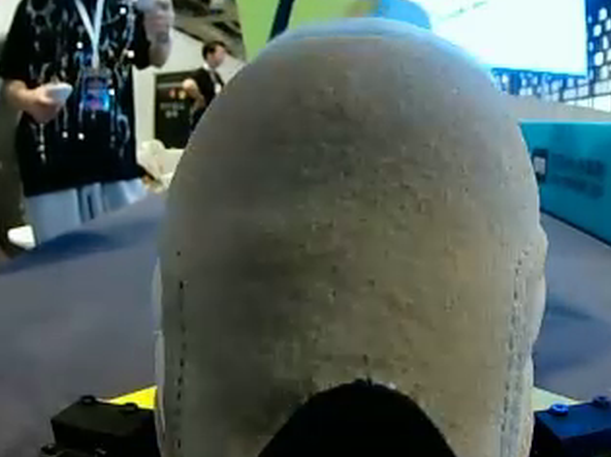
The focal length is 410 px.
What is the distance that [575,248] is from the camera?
1.183 ft

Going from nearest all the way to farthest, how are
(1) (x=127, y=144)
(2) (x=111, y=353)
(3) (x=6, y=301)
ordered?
(2) (x=111, y=353) → (3) (x=6, y=301) → (1) (x=127, y=144)

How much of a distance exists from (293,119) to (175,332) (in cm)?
4.4

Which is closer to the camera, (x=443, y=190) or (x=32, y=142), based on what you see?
(x=443, y=190)

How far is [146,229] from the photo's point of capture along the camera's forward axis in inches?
17.45

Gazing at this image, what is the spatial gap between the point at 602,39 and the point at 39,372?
22.755 feet

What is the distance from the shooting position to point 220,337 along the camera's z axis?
6.7cm

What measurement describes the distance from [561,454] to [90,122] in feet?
3.741

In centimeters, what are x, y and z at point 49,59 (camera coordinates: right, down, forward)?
(-66.2, -42.5, 82.6)

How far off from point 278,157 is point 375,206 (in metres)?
0.018

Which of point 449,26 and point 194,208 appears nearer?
point 194,208

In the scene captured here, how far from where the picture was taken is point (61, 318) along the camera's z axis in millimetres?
225

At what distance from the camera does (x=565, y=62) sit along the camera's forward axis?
132.4cm

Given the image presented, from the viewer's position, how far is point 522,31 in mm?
1404

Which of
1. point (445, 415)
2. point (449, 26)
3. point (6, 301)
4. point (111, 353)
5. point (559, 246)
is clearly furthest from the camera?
point (449, 26)

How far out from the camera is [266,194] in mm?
68

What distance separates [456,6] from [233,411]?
6.317 feet

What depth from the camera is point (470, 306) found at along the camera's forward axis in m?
0.063

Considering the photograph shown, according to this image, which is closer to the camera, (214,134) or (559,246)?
(214,134)

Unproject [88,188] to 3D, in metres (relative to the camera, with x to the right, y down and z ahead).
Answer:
(-0.605, -0.109, 1.016)

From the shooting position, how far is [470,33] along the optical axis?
1.550 meters

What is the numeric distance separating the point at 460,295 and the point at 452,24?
6.188 feet

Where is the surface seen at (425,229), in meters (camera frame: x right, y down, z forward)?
(0.019, 0.000, 0.064)
